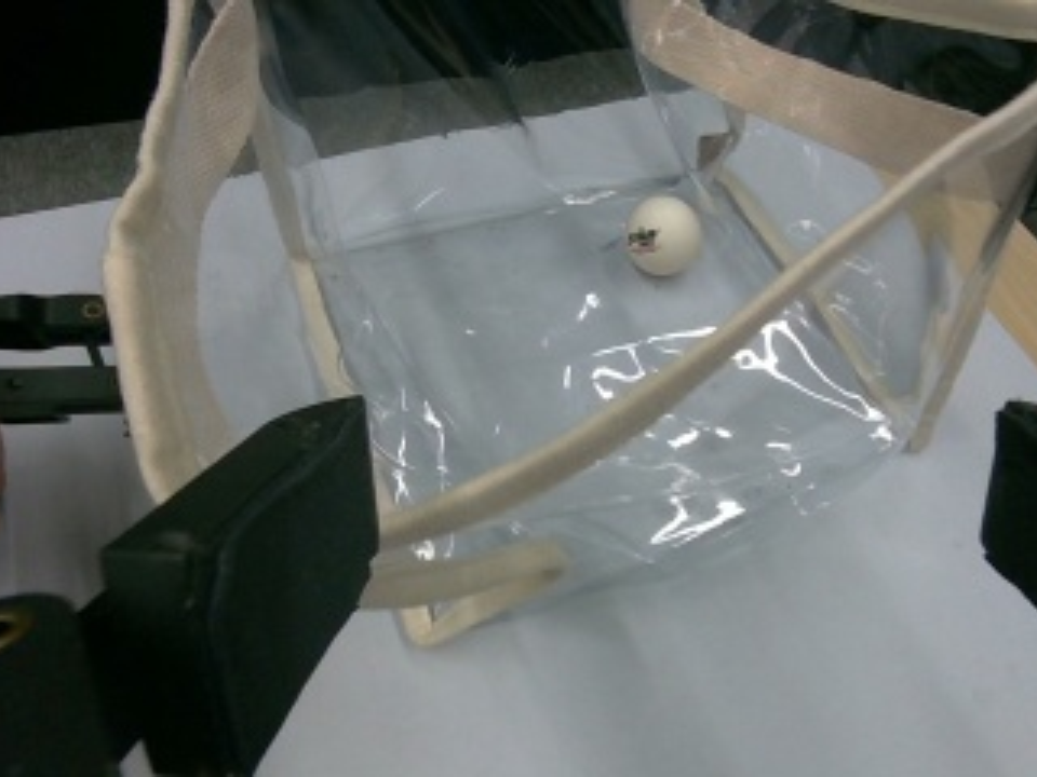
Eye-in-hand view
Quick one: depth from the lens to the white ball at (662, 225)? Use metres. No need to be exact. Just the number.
0.37
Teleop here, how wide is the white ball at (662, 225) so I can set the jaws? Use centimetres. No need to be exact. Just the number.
4
